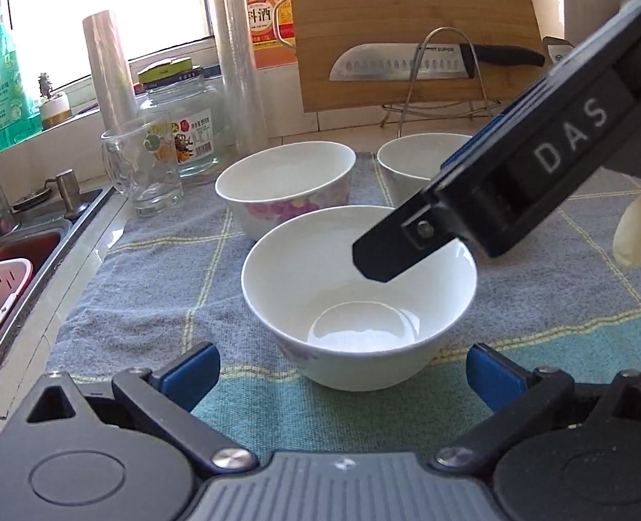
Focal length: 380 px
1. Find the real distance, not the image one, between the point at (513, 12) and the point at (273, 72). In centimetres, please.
36.1cm
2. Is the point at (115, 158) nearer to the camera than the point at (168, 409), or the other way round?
the point at (168, 409)
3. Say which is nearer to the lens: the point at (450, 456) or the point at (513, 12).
the point at (450, 456)
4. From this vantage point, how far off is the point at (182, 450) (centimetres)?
6.5cm
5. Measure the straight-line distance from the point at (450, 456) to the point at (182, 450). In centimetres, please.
5.1cm
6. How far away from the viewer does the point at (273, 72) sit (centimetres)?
49.3cm
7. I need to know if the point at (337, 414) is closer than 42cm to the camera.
yes
